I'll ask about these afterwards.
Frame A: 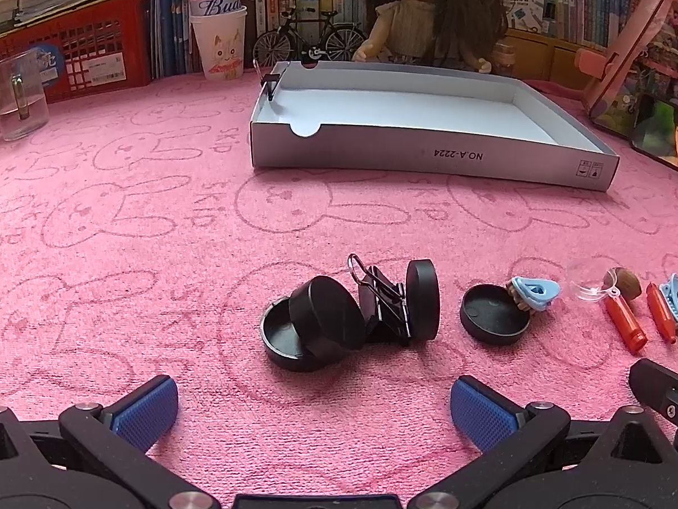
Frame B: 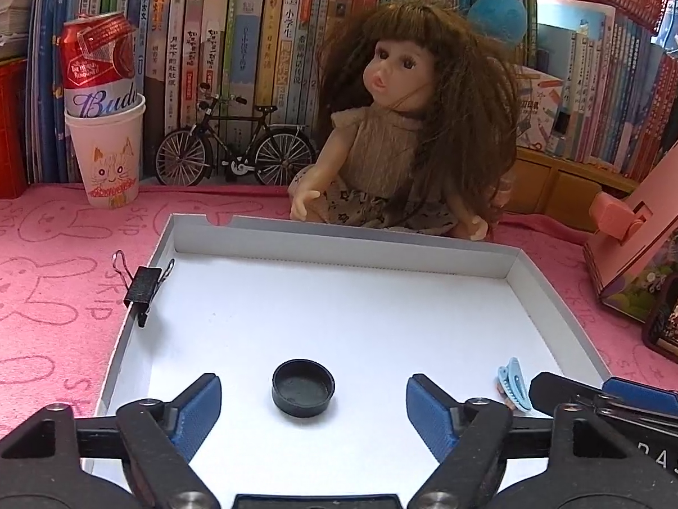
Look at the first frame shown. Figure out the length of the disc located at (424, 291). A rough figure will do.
3 centimeters
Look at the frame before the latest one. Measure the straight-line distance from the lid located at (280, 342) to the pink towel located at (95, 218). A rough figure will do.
17 centimeters
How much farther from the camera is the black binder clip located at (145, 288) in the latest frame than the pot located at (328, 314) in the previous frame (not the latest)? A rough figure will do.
7 centimeters
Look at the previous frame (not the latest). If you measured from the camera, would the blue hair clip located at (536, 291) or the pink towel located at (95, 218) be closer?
The blue hair clip
